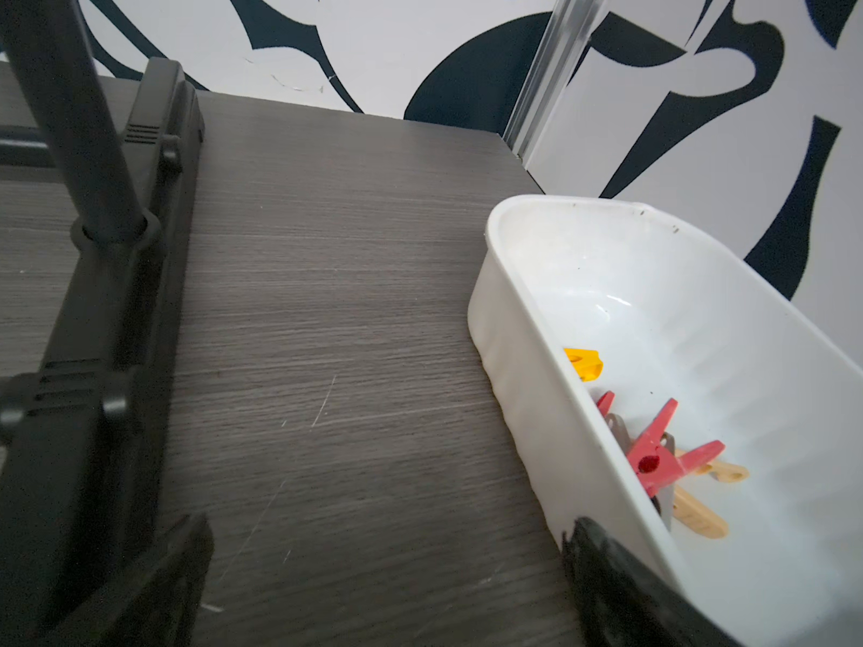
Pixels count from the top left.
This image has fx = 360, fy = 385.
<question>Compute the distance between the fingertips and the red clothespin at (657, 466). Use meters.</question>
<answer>0.134 metres</answer>
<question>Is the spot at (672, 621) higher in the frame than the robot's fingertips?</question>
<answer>no</answer>
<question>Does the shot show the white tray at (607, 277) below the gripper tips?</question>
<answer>no</answer>
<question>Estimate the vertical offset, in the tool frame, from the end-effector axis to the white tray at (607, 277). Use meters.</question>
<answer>up: 0.008 metres</answer>
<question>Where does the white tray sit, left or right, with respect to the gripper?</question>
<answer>right</answer>
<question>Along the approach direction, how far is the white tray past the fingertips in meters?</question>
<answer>0.166 metres</answer>
